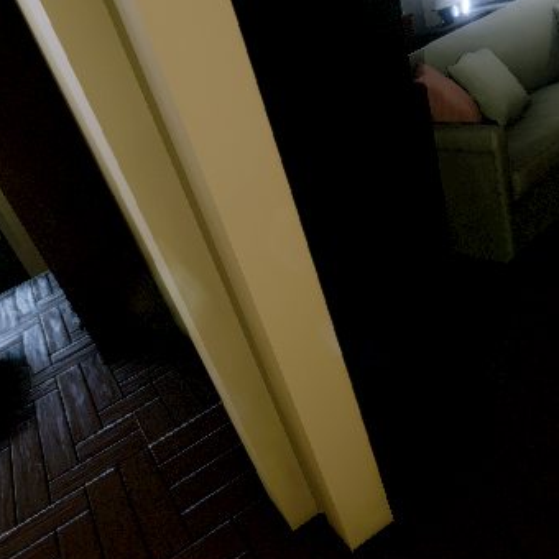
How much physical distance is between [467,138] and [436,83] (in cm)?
36

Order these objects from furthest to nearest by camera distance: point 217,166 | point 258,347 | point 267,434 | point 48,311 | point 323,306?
1. point 48,311
2. point 267,434
3. point 258,347
4. point 323,306
5. point 217,166

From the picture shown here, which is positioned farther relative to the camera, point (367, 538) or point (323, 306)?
point (367, 538)

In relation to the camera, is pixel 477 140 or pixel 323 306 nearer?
pixel 323 306

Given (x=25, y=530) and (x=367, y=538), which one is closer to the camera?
(x=367, y=538)

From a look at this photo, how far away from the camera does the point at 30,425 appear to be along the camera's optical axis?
2.51m

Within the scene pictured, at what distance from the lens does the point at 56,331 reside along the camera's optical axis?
11.0ft

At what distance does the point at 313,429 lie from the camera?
4.08 ft

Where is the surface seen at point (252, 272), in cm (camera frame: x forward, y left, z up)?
(104, 6, 1)

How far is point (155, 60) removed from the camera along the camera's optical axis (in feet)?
2.83

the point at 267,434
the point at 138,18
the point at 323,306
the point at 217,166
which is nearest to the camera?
the point at 138,18

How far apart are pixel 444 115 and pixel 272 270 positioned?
158 centimetres

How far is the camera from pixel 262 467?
1.45 meters

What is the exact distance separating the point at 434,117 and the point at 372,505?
163cm

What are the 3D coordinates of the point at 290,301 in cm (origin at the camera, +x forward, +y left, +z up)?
(110, -2, -5)

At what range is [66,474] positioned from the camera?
2.12 m

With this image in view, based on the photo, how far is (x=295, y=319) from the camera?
1124mm

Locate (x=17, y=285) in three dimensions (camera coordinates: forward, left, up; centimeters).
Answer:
(440, 224, -6)

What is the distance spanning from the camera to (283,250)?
1.06 metres

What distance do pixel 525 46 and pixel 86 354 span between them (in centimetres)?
287

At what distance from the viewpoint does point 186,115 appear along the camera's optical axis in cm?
90

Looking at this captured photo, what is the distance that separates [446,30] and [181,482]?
4796 mm

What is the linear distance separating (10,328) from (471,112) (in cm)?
321
